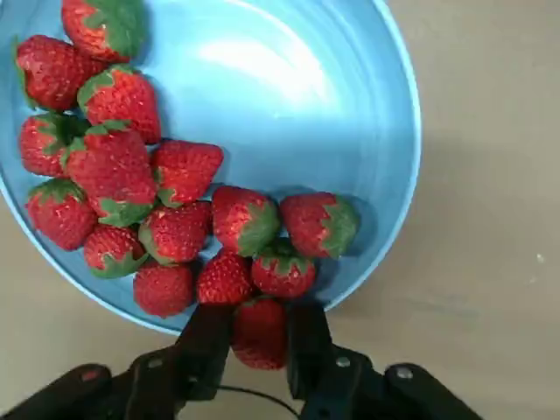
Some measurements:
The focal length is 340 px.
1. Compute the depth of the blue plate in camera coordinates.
Roughly 0.159 meters from the viewpoint.
